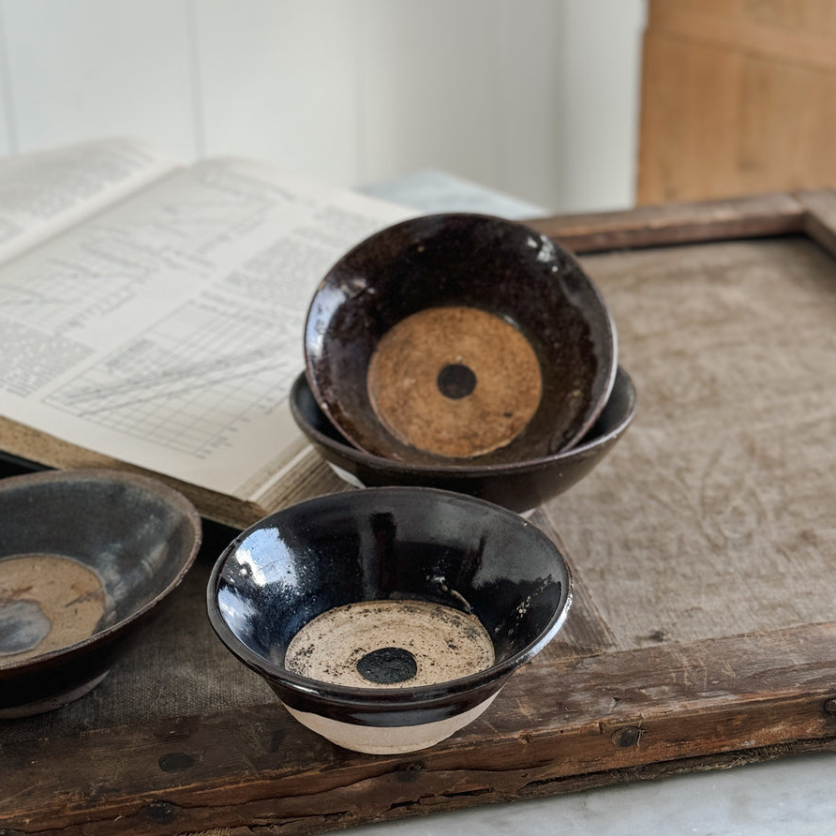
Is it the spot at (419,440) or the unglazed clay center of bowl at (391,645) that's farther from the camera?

The spot at (419,440).

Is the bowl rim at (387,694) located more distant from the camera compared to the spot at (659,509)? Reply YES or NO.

NO.

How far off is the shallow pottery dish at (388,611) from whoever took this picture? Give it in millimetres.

Around 766 millimetres.

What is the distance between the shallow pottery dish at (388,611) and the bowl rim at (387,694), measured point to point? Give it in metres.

Around 0.105 metres.

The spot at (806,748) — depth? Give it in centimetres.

Around 76.0 centimetres.

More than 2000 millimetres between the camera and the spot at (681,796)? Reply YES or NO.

NO.

